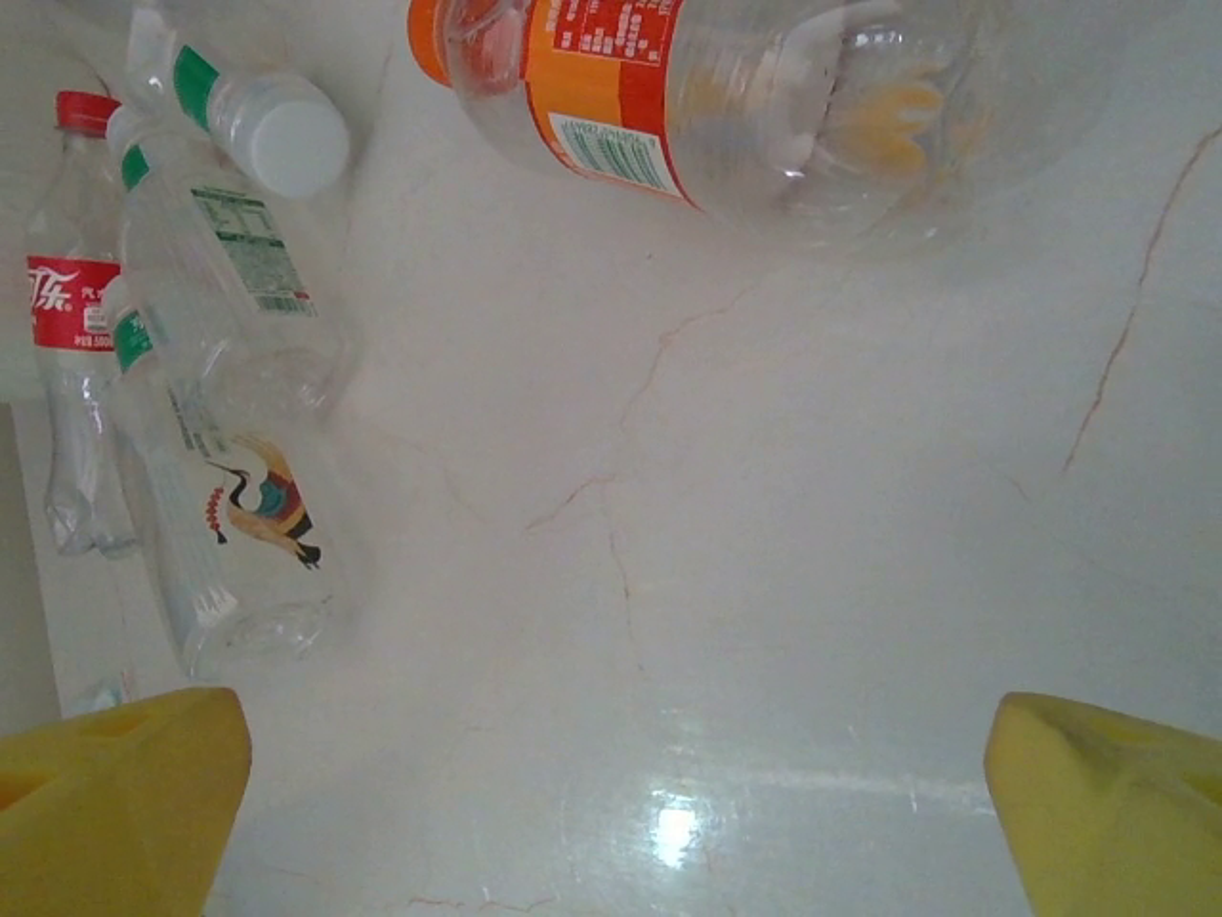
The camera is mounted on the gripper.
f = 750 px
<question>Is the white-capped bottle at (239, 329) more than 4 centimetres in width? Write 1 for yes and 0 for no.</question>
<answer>1</answer>
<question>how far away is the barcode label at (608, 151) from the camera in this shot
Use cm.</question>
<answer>16 centimetres.</answer>
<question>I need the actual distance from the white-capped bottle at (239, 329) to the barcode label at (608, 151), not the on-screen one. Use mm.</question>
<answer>172 millimetres.</answer>
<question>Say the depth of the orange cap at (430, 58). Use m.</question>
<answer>0.20 metres.</answer>
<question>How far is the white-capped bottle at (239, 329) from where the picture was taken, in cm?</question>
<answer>27 centimetres.</answer>
